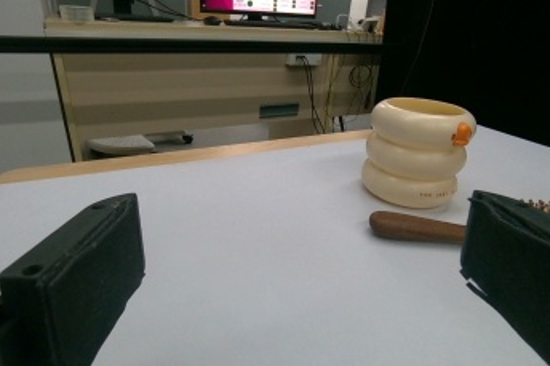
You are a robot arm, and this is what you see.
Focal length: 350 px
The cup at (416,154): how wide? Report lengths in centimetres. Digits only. 9.5
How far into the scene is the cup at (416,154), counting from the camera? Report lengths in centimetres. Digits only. 33.3
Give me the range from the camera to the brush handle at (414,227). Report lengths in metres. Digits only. 0.299
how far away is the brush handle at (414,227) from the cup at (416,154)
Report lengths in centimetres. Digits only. 7.7
